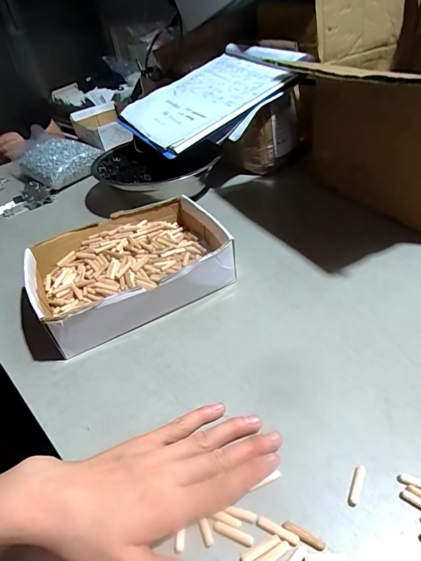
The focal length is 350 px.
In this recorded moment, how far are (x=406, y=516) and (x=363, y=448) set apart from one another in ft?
0.169

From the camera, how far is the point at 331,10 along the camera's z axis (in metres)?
0.522

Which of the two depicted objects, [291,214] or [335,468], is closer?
[335,468]

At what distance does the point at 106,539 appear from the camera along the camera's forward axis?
23.3 cm

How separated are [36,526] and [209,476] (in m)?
0.124

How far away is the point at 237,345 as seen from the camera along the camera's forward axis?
0.393 m

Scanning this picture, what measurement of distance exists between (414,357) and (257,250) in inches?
9.75

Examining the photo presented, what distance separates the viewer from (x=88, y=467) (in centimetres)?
27.4

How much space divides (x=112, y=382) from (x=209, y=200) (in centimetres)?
40.4

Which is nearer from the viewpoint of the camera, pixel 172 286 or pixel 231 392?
pixel 231 392

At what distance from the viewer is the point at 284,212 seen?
661 mm

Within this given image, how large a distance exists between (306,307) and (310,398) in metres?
0.124

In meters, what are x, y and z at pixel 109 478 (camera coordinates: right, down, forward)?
(-0.076, 0.148, 0.262)

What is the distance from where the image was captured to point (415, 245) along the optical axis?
19.44 inches

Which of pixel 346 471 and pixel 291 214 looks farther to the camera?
pixel 291 214

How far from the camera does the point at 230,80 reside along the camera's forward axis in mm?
654

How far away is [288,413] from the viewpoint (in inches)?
12.83

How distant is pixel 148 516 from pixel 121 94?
4.160 ft

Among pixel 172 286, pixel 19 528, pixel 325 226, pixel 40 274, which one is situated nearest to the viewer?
pixel 19 528

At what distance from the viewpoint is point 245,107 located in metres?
0.589

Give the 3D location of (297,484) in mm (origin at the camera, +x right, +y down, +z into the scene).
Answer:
(70, 164, 280)

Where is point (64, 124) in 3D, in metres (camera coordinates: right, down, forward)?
(-0.658, -0.701, 1.575)

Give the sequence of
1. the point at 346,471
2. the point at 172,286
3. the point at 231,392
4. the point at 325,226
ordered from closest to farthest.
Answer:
the point at 346,471 → the point at 231,392 → the point at 172,286 → the point at 325,226
